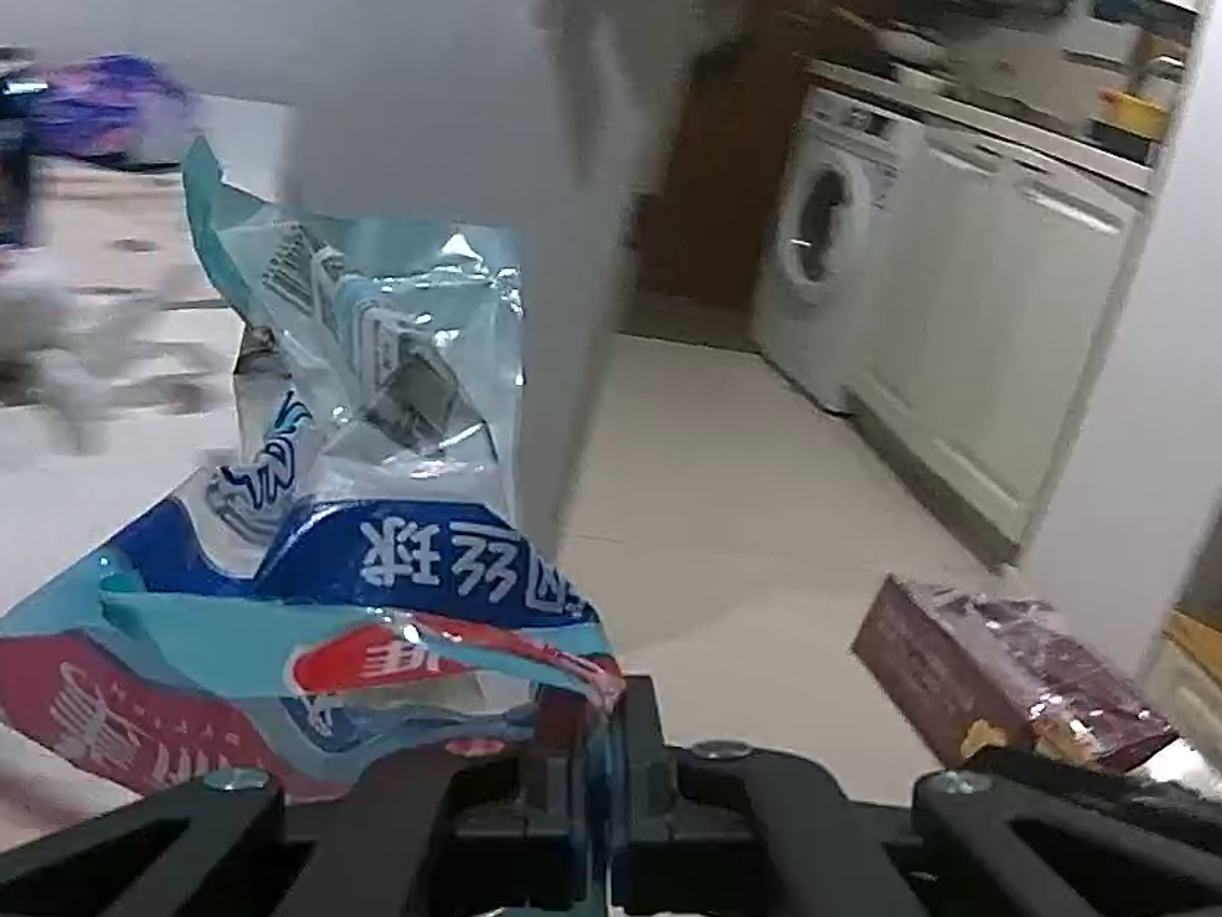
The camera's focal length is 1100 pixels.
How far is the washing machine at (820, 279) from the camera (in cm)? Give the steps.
True size: about 81.5 cm
Endpoints: (792, 380), (870, 104)
Size in pixels = sqrt((870 - 792)^2 + (380 - 104)^2) = 287 px
Depth = focal length * true size / size in pixels = 1100 * 81.5 / 287 = 312.4 cm
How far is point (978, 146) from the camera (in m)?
2.384
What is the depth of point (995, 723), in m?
0.196
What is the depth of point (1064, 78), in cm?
279.2
